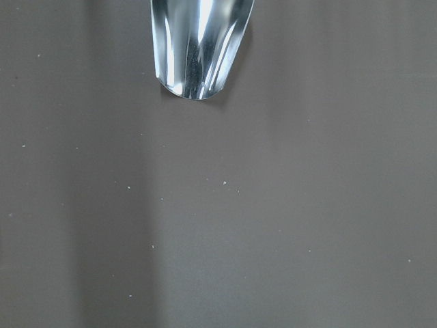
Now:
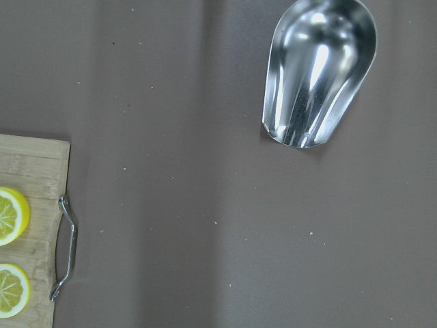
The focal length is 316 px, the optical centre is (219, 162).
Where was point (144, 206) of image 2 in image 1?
[52, 182]
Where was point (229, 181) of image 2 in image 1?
[136, 143]
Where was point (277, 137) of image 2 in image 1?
[175, 91]
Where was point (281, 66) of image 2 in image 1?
[166, 19]
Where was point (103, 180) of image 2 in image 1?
[3, 161]
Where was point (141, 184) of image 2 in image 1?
[45, 160]
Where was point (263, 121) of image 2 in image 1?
[158, 76]
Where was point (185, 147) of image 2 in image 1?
[85, 114]
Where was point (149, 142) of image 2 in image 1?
[46, 114]
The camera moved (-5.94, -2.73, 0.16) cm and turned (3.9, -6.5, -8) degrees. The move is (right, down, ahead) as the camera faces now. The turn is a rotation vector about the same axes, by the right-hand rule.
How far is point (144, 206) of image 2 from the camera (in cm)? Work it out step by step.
In image 1: (52, 182)
Lens distortion: small
Without the rotation = (52, 182) rotated by (-3.9, 6.5, 8) degrees = (92, 182)
Disparity in x = 92 - 144 = -52 px
Pixels from centre = 92 - 219 = -127 px
Depth = (focal length * move right - pixels from centre * move ahead) / disparity = (316 * (-5.94) - (-127) * 0.16) / (-52) = (-1877.04 - (-20.32)) / (-52) = -1856.72 / (-52) = 35.7 cm
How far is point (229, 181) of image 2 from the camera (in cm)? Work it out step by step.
In image 1: (136, 143)
Lens distortion: small
Without the rotation = (136, 143) rotated by (-3.9, 6.5, 8) degrees = (175, 156)
Disparity in x = 175 - 229 = -54 px
Pixels from centre = 175 - 219 = -44 px
Depth = (focal length * move right - pixels from centre * move ahead) / disparity = (316 * (-5.94) - (-44) * 0.16) / (-54) = (-1877.04 - (-7.04)) / (-54) = -1870 / (-54) = 34.6 cm
